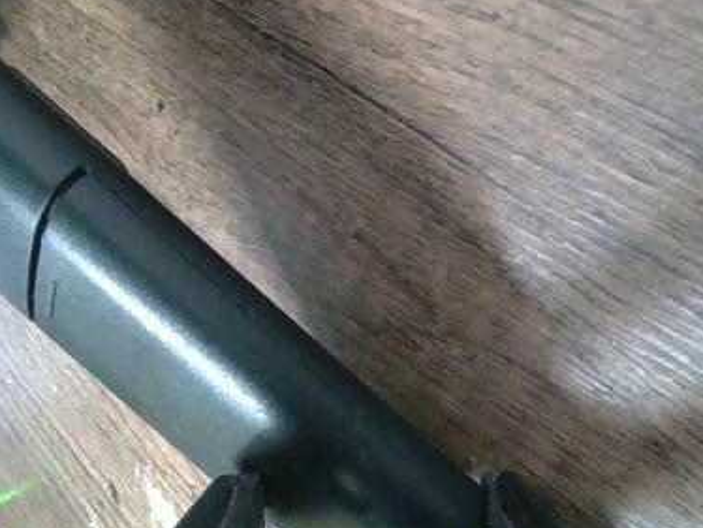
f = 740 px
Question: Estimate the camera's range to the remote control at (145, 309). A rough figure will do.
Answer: 4 inches

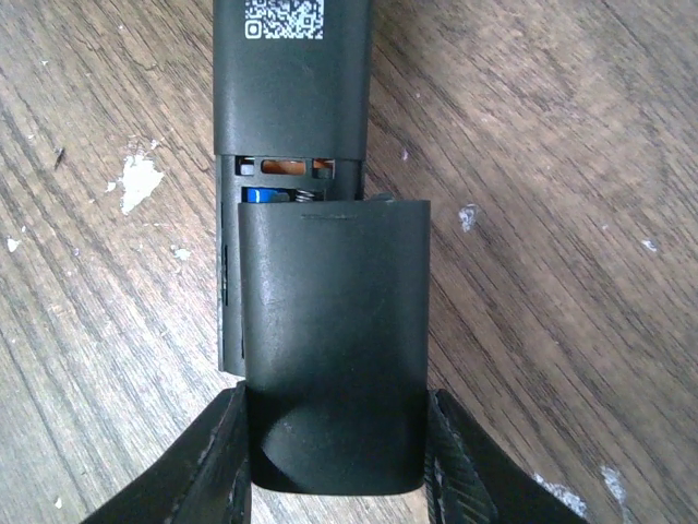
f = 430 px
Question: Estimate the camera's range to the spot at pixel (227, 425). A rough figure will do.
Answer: 3 inches

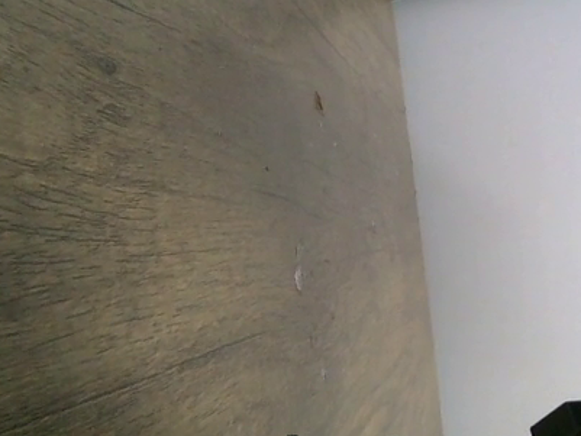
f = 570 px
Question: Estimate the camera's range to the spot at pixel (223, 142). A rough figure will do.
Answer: 7 inches

